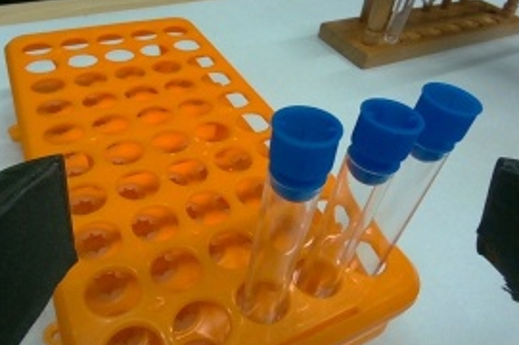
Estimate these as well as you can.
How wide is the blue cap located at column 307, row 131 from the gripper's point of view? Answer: About 0.014 metres.
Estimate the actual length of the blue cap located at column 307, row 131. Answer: About 0.022 metres.
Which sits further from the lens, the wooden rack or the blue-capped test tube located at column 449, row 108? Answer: The wooden rack.
